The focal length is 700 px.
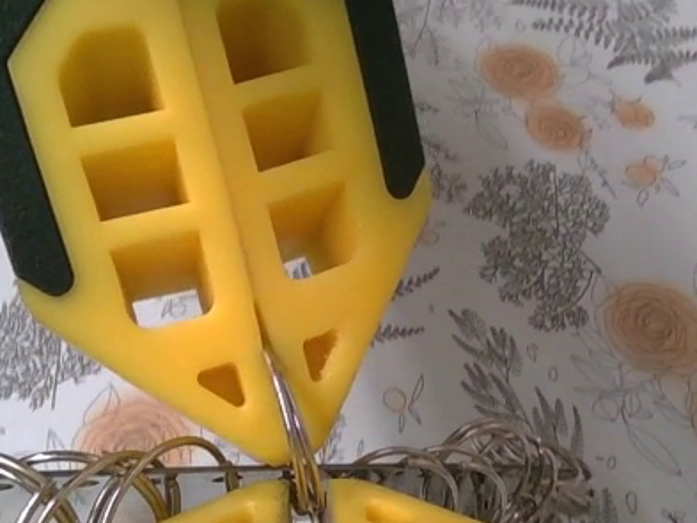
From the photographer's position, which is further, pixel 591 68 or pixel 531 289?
pixel 591 68

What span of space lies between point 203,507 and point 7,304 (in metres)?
0.211

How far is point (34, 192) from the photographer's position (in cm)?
7.5

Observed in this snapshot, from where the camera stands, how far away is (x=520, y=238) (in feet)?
0.947

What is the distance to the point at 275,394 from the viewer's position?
8.5cm

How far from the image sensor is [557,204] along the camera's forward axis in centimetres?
30.0

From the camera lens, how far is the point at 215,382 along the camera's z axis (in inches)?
3.39

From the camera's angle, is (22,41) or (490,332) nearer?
(22,41)

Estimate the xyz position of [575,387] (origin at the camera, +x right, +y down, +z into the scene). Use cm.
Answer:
(8.0, 4.5, 25.2)

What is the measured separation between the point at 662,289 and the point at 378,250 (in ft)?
0.729

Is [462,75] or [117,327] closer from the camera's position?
[117,327]

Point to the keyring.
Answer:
(297, 429)

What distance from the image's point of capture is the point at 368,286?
0.090 m

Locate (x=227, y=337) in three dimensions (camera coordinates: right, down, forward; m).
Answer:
(-0.015, 0.009, 0.083)

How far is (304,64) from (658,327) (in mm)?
224

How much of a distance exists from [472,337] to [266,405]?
185 millimetres

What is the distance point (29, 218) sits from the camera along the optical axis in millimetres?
75

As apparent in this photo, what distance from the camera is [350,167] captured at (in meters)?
0.087
